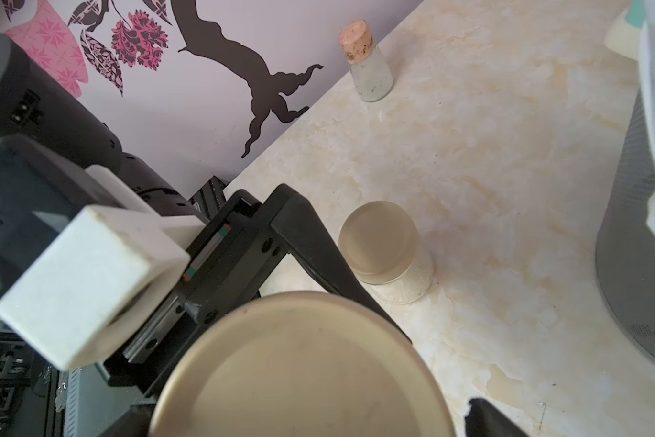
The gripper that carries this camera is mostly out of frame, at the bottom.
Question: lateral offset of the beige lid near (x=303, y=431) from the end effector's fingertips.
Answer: 2 mm left

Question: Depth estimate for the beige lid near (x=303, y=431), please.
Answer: About 90 mm

